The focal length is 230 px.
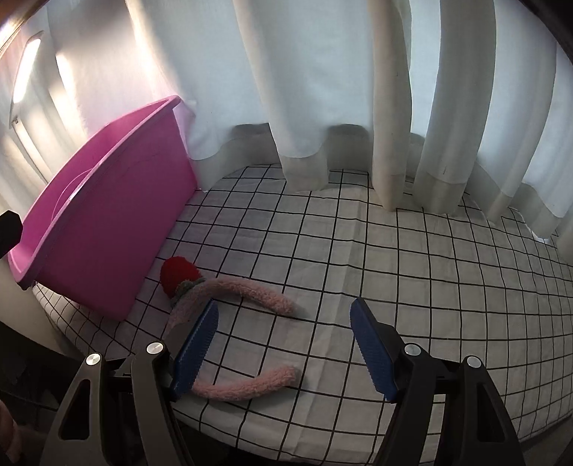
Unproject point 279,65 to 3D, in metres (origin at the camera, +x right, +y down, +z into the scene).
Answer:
(-0.007, -0.199, 0.220)

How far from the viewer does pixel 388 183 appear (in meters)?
0.293

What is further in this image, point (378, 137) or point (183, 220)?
point (183, 220)

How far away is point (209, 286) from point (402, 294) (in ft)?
0.765

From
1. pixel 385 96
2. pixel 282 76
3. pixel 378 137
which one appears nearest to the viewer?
pixel 385 96

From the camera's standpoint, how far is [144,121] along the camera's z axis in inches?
9.36

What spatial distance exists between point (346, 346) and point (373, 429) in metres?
0.103

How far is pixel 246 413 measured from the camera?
0.185 meters

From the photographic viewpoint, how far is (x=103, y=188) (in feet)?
0.665

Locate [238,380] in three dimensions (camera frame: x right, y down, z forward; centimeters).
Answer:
(-5.3, 16.1, 21.1)

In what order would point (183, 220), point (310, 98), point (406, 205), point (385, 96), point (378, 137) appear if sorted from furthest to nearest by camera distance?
point (183, 220) > point (406, 205) > point (310, 98) > point (378, 137) > point (385, 96)

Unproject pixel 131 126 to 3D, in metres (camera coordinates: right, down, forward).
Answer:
(-0.311, -0.222, 0.351)

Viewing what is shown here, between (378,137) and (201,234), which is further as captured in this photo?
(201,234)

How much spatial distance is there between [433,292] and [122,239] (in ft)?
1.350

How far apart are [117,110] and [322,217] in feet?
1.630

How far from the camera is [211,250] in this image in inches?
12.79

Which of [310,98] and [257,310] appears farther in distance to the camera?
[310,98]

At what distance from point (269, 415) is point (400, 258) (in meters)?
0.249

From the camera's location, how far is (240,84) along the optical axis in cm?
32.4

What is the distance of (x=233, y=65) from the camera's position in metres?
0.298

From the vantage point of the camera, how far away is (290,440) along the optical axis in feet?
0.531

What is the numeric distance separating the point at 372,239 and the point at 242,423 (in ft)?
0.921

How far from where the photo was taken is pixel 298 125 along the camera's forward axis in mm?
284
